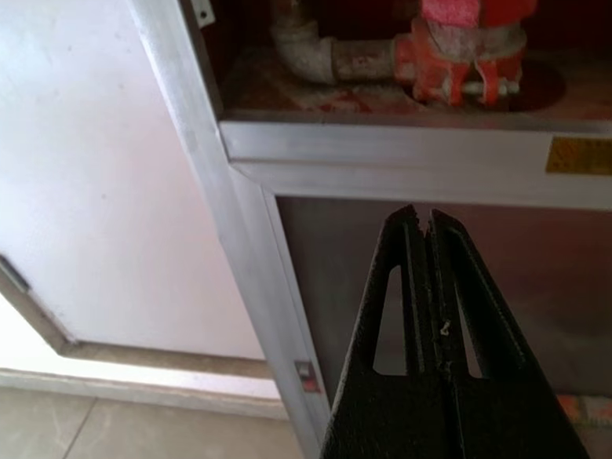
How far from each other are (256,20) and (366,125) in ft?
0.563

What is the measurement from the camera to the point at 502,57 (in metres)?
0.361

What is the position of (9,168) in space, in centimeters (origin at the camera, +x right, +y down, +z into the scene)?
(-45.3, -9.4, 85.8)

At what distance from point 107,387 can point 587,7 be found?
129.5 centimetres

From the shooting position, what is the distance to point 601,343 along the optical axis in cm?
49.8

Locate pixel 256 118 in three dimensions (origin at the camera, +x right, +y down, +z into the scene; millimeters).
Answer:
(-37, -87, 408)

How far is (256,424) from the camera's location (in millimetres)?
1233

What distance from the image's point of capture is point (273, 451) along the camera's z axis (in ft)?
3.858

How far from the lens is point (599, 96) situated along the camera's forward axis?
367 mm

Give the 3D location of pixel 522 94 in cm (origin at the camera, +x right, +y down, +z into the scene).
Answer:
(17.3, -10.9, 38.9)

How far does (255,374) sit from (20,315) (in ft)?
1.631

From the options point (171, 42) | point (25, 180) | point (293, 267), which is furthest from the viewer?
point (25, 180)

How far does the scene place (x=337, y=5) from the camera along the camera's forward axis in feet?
1.482

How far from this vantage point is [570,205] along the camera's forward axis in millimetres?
380

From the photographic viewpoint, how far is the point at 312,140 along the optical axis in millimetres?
400

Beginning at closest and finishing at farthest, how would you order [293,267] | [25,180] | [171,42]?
[171,42], [293,267], [25,180]

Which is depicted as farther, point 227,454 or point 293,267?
point 227,454

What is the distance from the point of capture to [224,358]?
45.58 inches

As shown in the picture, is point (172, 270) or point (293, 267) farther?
point (172, 270)

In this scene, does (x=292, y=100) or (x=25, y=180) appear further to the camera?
(x=25, y=180)

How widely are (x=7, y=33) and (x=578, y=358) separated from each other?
773 mm

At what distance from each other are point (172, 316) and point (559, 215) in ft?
2.793

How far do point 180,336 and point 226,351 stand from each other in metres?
0.100
